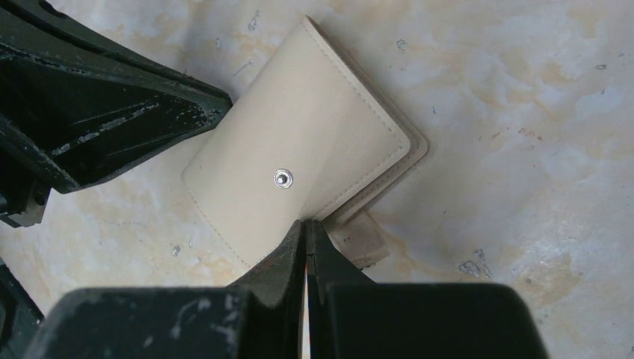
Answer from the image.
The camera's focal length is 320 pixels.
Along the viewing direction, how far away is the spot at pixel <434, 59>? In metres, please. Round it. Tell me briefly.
Its depth is about 0.13 m.

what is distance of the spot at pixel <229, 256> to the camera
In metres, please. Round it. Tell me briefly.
Somewhere near 0.19 m.

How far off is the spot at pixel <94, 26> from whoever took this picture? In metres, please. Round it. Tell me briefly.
The spot at pixel <94, 26> sits about 0.22 m away.

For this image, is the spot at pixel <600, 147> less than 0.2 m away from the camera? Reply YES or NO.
YES

